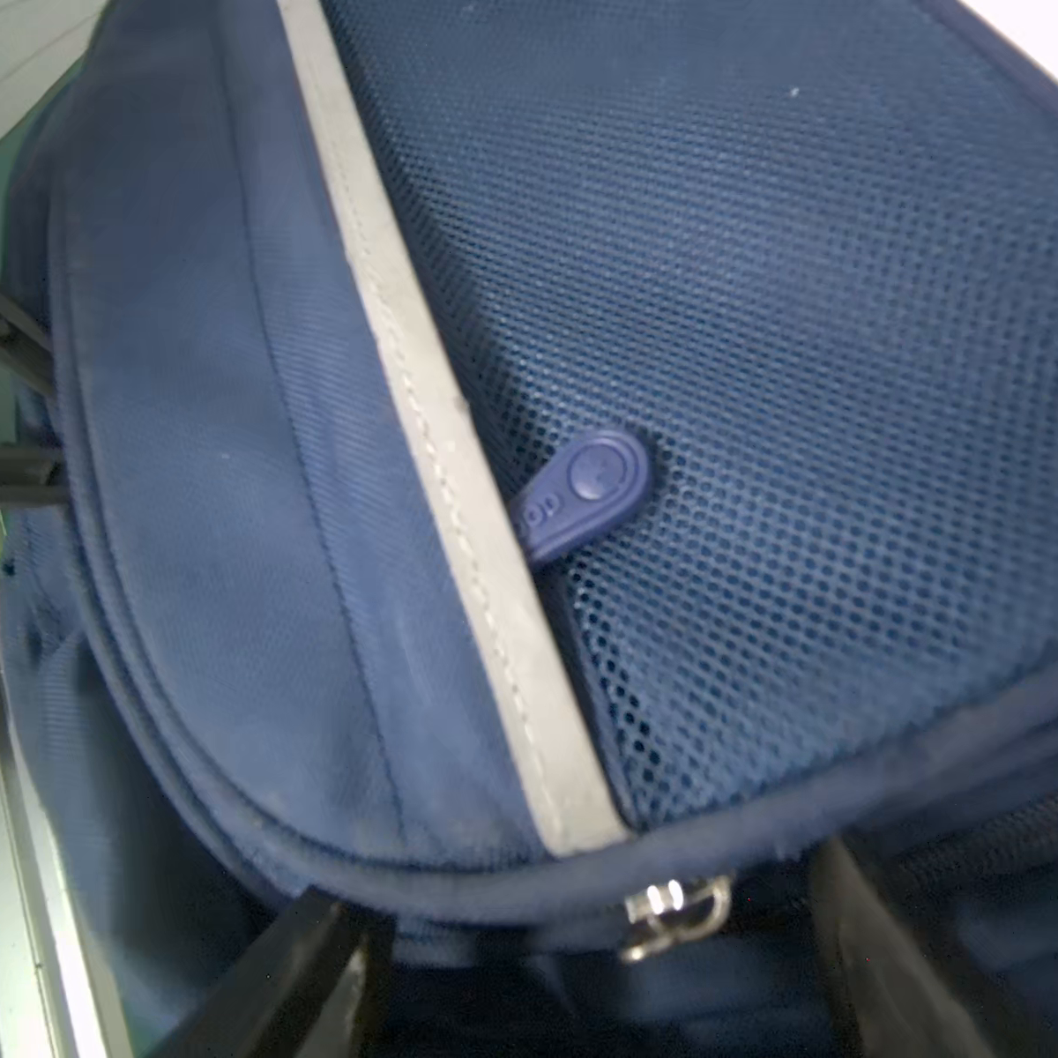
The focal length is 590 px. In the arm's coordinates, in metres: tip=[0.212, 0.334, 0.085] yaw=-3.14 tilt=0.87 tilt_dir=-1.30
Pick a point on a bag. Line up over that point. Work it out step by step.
Bag: pixel (389, 244)
Spot straight below the gripper: (583, 851)
Offset right in the image ≈ -0.020 m
Offset up in the image ≈ 0.085 m
Image right, in the arm's axes = (cos(yaw), sin(yaw)) = (cos(-3.14), sin(-3.14)) = (-1.000, -0.002)
Image up, in the arm's axes = (-sin(yaw), cos(yaw)) = (0.002, -1.000)
Move = offset right * image right + offset up * image up = -0.020 * (-1.000, -0.002) + 0.085 * (0.002, -1.000) = (0.020, -0.085) m
New position = tip + move = (0.212, 0.334) + (0.020, -0.085) = (0.232, 0.249) m
Length of the move = sqrt(0.020^2 + (-0.085)^2) = 0.087 m
Lined up to begin with (within 0.02 m)? 0.087 >= 0.02, so no
